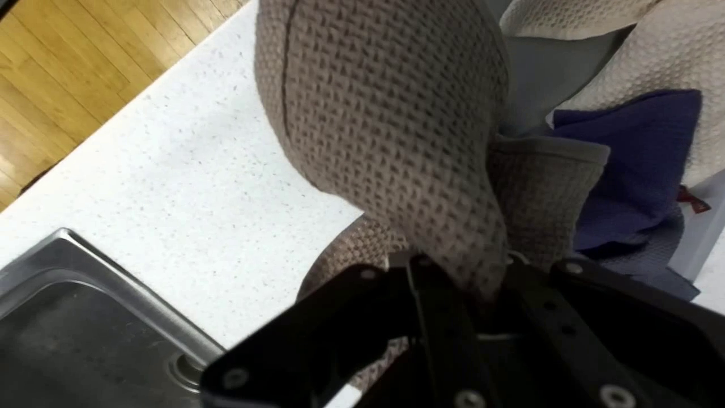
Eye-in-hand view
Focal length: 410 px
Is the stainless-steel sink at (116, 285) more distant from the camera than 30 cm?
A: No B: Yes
B
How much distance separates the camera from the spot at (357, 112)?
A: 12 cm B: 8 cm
A
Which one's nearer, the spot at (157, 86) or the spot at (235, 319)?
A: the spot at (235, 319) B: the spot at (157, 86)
B
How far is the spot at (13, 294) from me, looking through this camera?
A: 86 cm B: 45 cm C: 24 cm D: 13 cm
B
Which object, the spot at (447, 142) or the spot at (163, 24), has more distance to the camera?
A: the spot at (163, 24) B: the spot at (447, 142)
A
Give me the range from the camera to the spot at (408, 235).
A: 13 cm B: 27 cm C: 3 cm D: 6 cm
A
